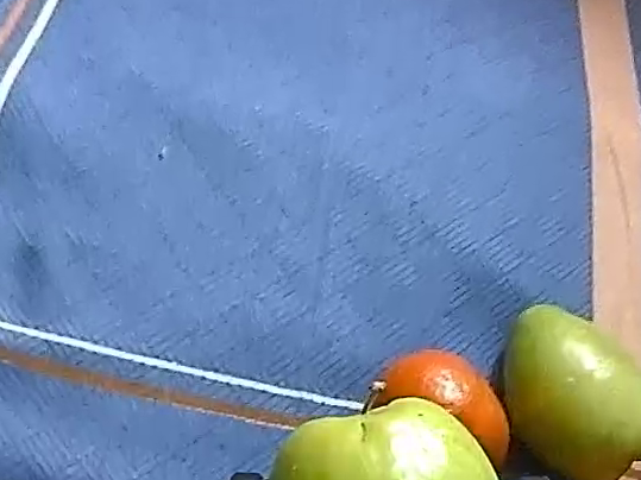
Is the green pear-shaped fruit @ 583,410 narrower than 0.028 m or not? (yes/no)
no

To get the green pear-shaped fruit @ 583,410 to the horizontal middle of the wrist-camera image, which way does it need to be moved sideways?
left

